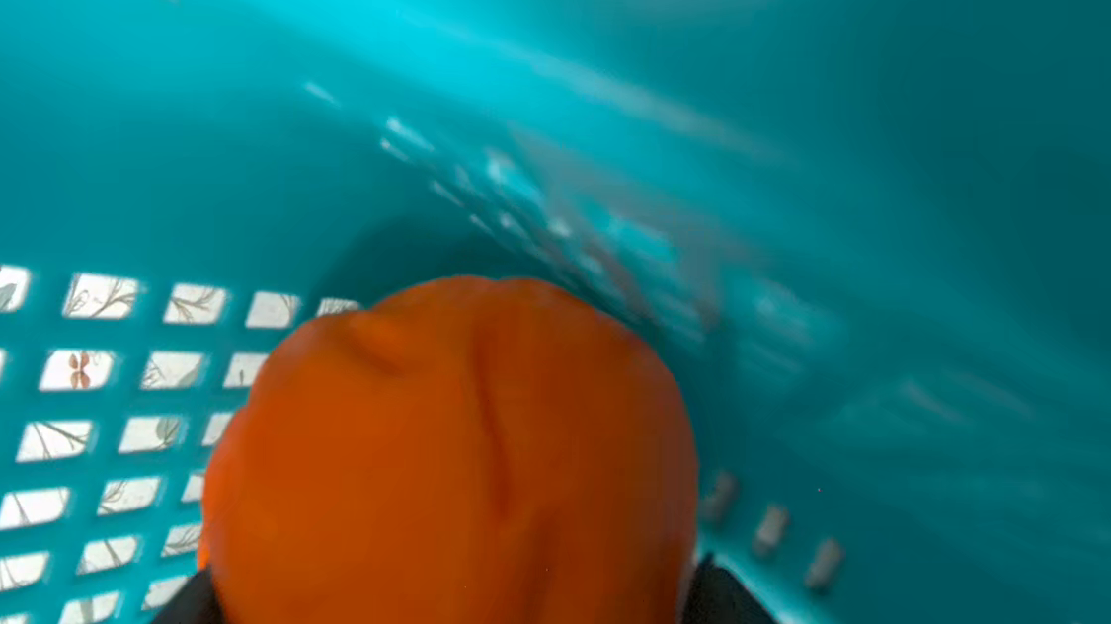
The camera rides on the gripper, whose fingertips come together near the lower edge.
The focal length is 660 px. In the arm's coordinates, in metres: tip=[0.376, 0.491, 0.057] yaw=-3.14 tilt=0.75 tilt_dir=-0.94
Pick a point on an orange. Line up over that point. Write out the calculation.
Orange: at (453, 469)
Spot straight below the gripper: (473, 606)
Error right in the picture ≈ 0.008 m (measured in the arm's xy plane; from this camera angle, the point appears left of the landing spot)
Error up in the picture ≈ 0.022 m
Picture right, in the arm's axes = (cos(yaw), sin(yaw)) = (cos(-3.14), sin(-3.14)) = (-1.000, -0.002)
Picture up, in the arm's axes = (-sin(yaw), cos(yaw)) = (0.002, -1.000)
Move = error right × picture right + error up × picture up = 0.008 × (-1.000, -0.002) + 0.022 × (0.002, -1.000) = (-0.008, -0.022) m
New position = tip + move = (0.376, 0.491) + (-0.008, -0.022) = (0.368, 0.469) m
Distance to move = √((-0.008)² + (-0.022)²) = 0.023 m
Lined up before the move (within 0.02 m)? 0.023 ≥ 0.02, so no
